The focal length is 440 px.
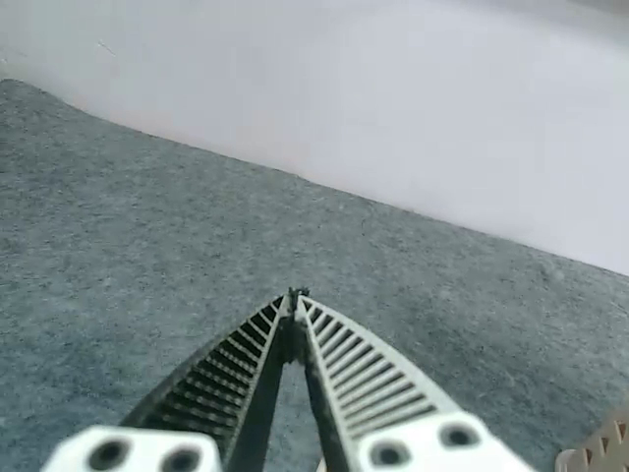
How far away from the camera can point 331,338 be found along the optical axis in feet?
0.372

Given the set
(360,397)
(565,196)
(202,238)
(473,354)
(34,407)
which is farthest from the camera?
(565,196)

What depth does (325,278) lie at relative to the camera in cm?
37.7

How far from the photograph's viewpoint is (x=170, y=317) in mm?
312

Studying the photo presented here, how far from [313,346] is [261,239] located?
29.4 cm

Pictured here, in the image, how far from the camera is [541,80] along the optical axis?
389 mm

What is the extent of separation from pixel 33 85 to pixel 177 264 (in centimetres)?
35.2

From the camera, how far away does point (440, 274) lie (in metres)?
0.413

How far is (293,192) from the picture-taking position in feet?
1.556

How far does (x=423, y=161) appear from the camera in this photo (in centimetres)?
45.8

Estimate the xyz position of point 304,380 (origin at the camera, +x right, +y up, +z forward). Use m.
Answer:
(-0.008, -0.094, 0.290)

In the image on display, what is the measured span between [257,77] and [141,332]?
0.922 feet

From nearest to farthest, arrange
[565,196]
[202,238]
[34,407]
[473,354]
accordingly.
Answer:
[34,407], [473,354], [202,238], [565,196]

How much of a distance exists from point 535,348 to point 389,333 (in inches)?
4.89

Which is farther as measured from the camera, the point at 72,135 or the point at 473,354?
the point at 72,135

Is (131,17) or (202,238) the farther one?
(131,17)

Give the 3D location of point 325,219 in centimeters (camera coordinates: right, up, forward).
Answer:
(1.0, 1.6, 44.5)

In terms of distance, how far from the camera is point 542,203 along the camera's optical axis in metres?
0.448

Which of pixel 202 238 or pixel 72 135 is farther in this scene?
pixel 72 135

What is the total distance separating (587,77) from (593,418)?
27.4 cm

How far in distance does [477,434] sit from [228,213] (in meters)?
0.365

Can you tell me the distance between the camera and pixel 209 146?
511 mm

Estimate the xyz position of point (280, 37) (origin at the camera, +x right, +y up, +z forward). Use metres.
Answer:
(-0.034, 0.189, 0.426)
